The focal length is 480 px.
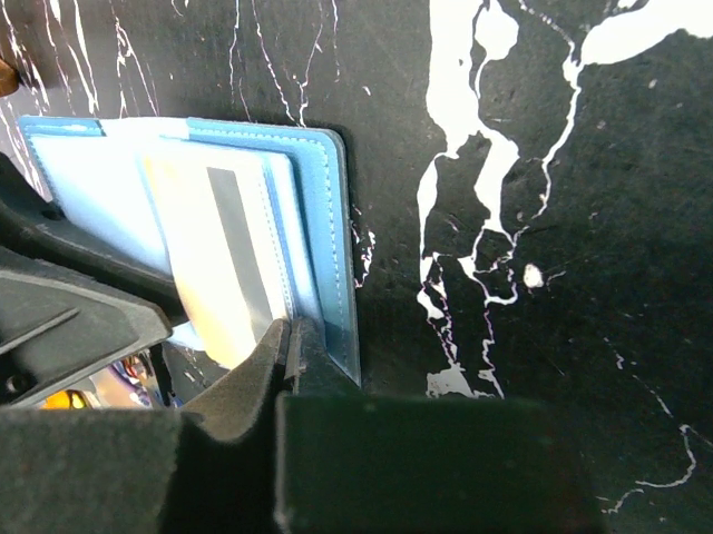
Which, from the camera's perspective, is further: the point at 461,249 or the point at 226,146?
the point at 226,146

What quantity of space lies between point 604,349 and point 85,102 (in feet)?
0.832

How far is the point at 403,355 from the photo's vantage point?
13.0 centimetres

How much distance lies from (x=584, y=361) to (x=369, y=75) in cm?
7.1

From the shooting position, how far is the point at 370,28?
9.7cm

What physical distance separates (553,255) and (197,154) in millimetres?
96

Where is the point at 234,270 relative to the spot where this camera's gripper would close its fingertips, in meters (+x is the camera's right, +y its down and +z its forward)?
(-0.018, -0.018, 0.002)

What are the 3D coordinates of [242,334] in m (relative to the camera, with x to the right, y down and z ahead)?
(-0.040, 0.024, 0.167)

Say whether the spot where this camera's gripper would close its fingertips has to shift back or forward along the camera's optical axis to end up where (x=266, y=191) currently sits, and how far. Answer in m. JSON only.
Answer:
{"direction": "back", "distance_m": 0.025}

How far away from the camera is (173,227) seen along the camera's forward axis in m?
0.159

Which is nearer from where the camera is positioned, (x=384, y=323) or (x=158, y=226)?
(x=384, y=323)

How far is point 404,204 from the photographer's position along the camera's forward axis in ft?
0.358

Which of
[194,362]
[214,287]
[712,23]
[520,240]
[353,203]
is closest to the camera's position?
[712,23]

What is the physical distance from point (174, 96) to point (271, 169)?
70mm

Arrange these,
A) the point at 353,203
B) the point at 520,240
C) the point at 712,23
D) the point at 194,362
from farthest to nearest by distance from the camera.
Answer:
the point at 194,362, the point at 353,203, the point at 520,240, the point at 712,23

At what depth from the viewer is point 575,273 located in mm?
87

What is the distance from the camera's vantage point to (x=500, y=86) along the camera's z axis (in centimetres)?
8.4

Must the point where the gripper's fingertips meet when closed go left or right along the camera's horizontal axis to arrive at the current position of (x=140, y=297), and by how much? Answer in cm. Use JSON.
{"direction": "left", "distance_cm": 6.4}

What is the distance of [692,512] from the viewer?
0.089 m

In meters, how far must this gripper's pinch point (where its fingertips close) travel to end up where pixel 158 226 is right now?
0.064

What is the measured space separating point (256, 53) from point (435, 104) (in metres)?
0.057

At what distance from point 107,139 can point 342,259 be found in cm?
9.7

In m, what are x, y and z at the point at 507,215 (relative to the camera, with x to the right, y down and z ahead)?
(0.028, -0.010, 0.092)

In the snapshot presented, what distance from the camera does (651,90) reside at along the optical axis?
69 mm

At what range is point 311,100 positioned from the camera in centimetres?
11.7

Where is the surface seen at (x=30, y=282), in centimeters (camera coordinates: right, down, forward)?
(-11.7, 0.5, 16.3)
